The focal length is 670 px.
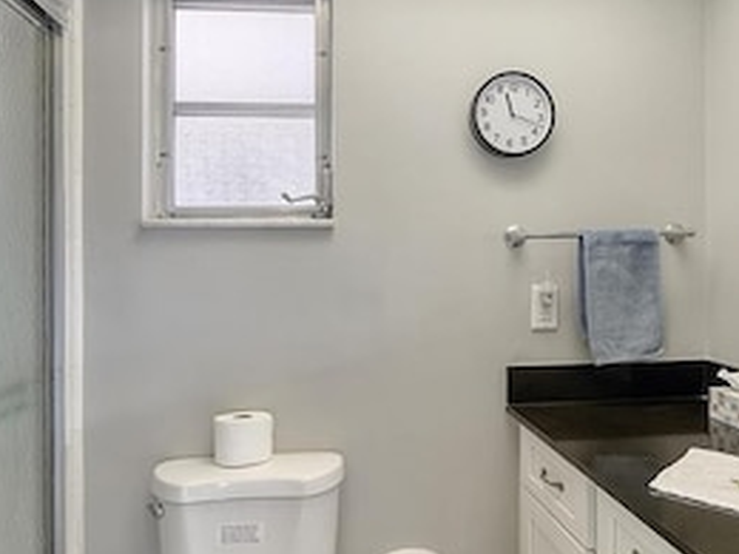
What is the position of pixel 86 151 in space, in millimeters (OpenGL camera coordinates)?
(-725, 328, -1780)

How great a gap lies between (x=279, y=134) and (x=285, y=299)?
1.56 ft

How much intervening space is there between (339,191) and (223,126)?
390 millimetres

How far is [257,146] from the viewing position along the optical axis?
1905 mm

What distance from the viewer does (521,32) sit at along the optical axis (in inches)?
72.8

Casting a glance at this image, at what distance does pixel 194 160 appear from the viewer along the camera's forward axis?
189cm

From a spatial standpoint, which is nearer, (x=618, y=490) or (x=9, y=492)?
(x=618, y=490)

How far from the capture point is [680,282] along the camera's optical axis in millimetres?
1916

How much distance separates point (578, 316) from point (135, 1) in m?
1.48

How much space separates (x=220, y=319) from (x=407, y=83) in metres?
0.82

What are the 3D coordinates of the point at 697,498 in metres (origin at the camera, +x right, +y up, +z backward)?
(0.59, -0.40, -1.16)

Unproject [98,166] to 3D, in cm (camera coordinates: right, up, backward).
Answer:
(-70, 29, -178)

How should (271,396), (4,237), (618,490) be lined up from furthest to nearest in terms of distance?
1. (271,396)
2. (4,237)
3. (618,490)

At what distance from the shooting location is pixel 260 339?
182cm

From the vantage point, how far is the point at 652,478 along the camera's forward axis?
50.2 inches

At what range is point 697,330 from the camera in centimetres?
192

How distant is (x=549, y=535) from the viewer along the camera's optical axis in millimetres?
1605

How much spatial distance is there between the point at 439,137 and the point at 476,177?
15 centimetres

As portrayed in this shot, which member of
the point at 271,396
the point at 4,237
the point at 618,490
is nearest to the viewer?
the point at 618,490

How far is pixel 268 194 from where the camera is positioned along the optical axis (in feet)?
6.23

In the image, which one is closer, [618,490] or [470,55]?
[618,490]

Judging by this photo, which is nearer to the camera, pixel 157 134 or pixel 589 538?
pixel 589 538

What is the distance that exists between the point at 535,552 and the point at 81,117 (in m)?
1.63
